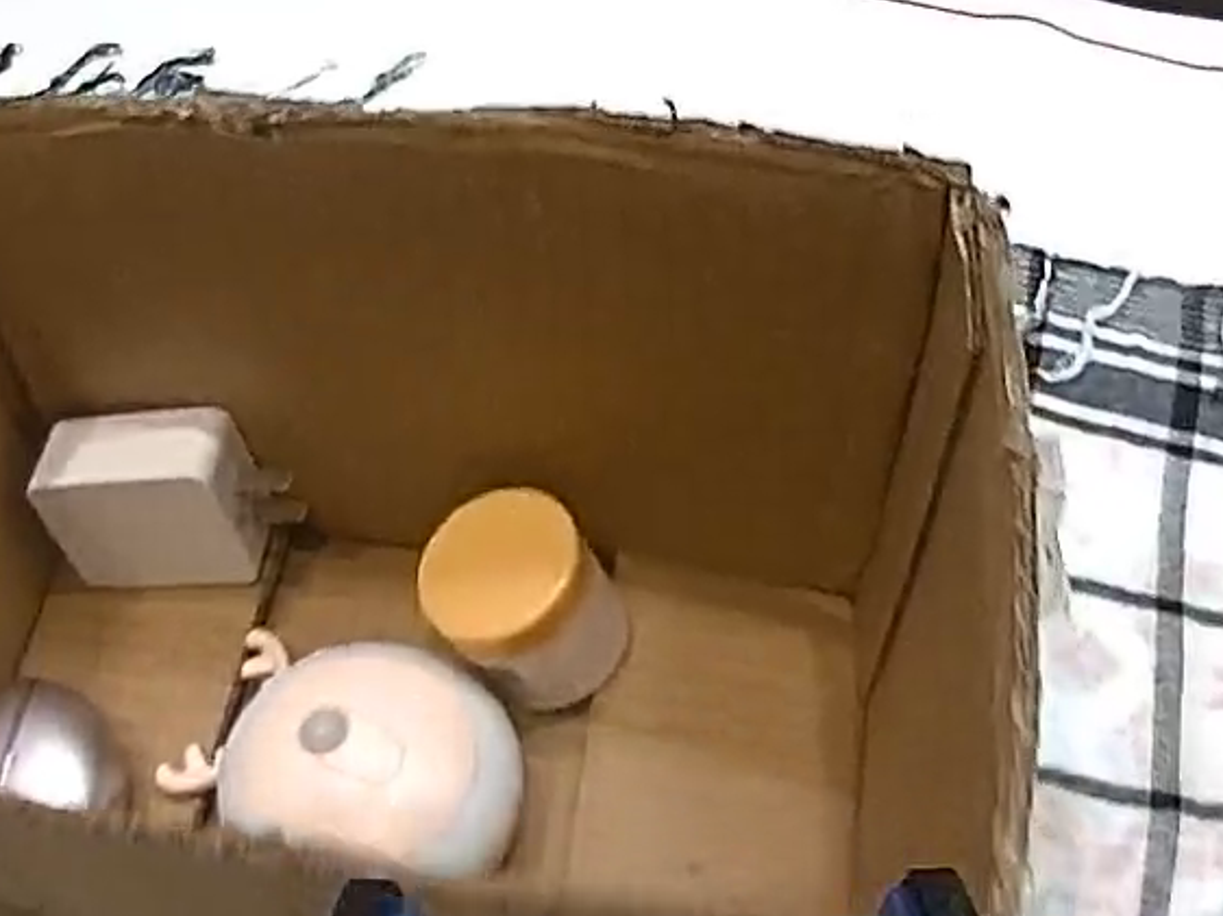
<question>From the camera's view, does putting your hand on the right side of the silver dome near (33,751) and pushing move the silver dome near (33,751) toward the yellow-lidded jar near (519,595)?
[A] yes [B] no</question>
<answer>B</answer>
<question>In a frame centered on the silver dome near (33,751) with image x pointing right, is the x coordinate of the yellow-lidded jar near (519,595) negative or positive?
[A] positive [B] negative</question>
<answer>A</answer>
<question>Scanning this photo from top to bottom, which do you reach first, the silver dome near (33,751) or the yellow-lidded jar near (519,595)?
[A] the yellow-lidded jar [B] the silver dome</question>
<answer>A</answer>
